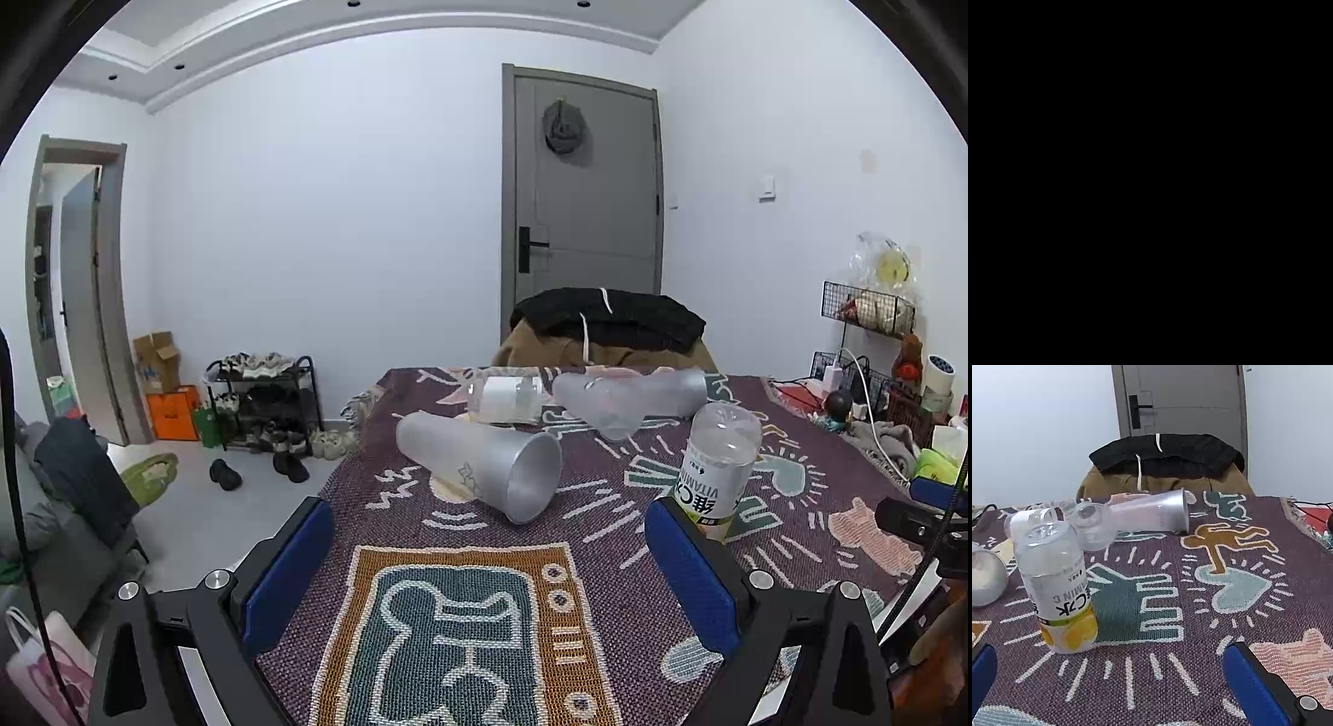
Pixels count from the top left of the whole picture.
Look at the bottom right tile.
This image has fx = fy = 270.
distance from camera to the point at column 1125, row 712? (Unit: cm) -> Approximately 20.3 cm.
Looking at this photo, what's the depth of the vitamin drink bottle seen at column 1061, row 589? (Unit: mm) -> It's 228 mm away.
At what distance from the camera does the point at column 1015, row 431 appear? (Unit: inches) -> Maybe 65.4 in.
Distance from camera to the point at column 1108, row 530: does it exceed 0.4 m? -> yes
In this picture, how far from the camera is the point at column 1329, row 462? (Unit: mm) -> About 924 mm from the camera.
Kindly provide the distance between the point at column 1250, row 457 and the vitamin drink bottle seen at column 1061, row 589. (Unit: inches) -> It's about 73.8 in.
